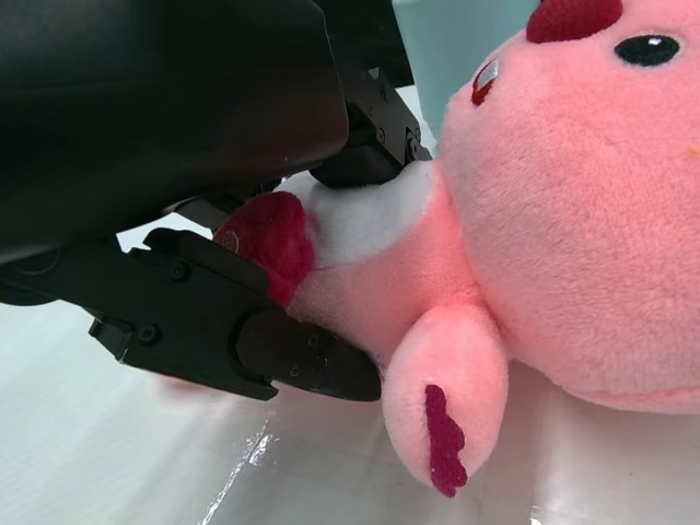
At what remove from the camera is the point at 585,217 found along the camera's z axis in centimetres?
7.9

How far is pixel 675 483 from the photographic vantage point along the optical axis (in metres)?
0.107

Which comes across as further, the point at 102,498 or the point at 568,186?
the point at 102,498

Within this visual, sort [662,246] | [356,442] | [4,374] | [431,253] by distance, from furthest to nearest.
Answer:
[4,374] > [356,442] > [431,253] > [662,246]

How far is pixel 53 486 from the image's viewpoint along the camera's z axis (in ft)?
0.538

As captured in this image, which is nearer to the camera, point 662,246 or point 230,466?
point 662,246

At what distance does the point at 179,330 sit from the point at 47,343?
0.220 meters

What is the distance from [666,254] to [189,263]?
0.088 metres

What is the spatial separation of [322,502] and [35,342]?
0.218 metres

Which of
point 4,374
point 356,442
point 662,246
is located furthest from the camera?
point 4,374

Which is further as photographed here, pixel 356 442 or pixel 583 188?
pixel 356 442

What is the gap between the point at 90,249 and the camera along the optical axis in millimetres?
74

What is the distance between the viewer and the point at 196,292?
0.287ft

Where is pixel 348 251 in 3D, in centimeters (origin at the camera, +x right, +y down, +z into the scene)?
(-0.2, -0.3, 11.5)

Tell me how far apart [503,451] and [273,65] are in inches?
4.70

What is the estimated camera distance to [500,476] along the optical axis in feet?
0.401

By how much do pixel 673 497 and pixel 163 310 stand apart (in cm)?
12.6

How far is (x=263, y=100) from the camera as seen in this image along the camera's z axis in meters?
0.072

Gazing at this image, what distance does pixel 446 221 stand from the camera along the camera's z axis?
0.348ft

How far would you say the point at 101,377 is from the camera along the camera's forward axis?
20.8 centimetres

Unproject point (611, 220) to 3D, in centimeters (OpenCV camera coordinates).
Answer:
(4.6, -0.8, 7.7)

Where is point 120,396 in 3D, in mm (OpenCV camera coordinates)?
(-105, 60, 193)

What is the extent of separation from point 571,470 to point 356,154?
0.105 meters
